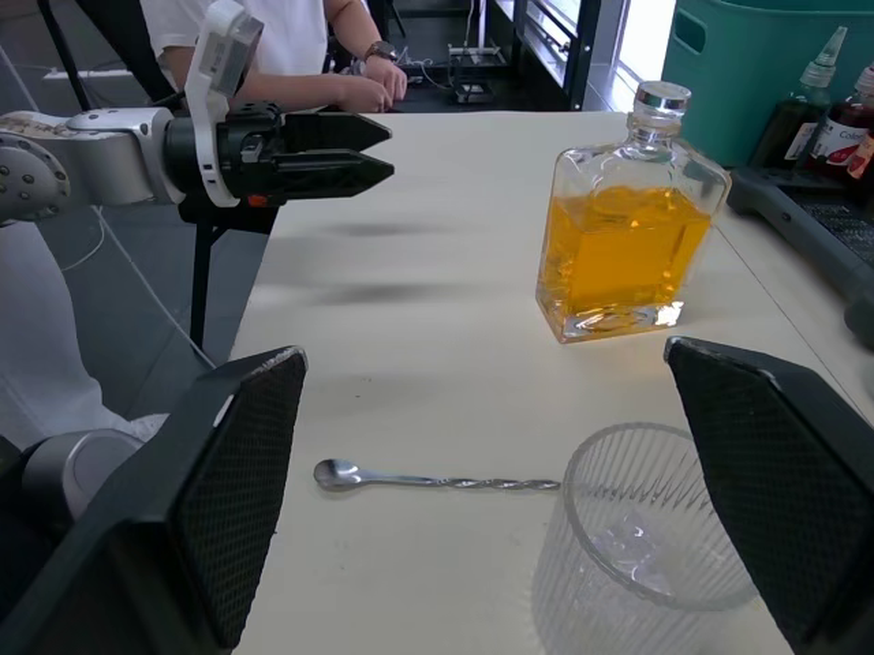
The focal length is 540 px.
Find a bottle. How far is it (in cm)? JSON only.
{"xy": [635, 201], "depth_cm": 31.1}
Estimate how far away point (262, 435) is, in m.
0.079
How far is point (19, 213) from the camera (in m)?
0.313
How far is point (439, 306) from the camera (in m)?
0.389
